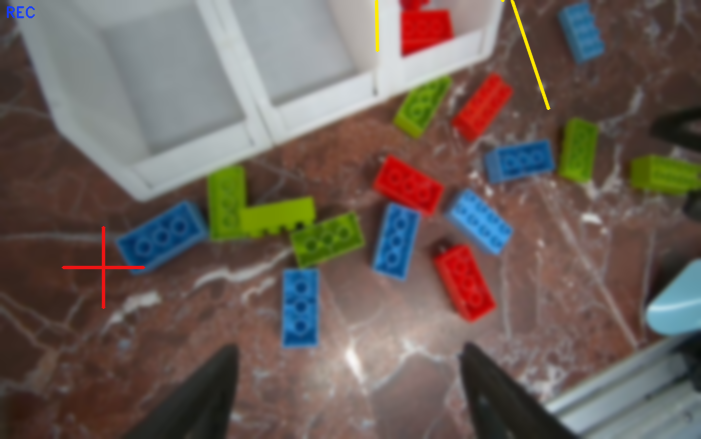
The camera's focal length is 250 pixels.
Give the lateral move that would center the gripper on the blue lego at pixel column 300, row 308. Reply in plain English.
To be in line with the blue lego at pixel column 300, row 308, the fingertips should slide 0.043 meters left.
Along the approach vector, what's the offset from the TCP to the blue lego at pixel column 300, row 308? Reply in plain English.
The approach-axis offset between the TCP and the blue lego at pixel column 300, row 308 is 0.108 meters.
